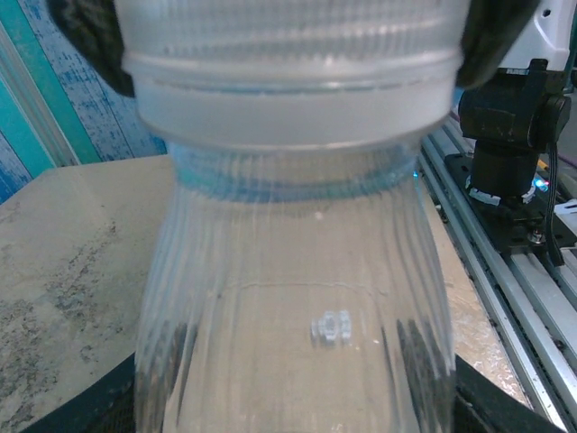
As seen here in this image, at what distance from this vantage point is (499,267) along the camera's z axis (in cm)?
32.7

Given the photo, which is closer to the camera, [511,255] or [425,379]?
[425,379]

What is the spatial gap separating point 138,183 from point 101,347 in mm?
337

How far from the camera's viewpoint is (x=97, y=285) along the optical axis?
0.398 metres

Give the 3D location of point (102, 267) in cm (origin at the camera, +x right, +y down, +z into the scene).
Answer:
(-22.8, 6.1, 42.4)

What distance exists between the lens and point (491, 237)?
0.356m

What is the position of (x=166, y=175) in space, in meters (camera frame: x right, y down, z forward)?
(-0.214, -0.072, 0.608)

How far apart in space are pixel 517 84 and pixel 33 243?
616 millimetres

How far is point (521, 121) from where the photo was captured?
0.313m

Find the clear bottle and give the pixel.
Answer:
(288, 316)

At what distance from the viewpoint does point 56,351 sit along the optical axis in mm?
329

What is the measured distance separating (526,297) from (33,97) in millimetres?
863

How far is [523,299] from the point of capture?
11.63 inches

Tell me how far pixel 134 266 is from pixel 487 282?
378 millimetres

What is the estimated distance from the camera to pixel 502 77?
1.033ft

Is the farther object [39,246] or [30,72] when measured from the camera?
[30,72]

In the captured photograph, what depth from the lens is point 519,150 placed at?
0.341 meters

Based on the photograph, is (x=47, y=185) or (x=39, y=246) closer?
(x=39, y=246)
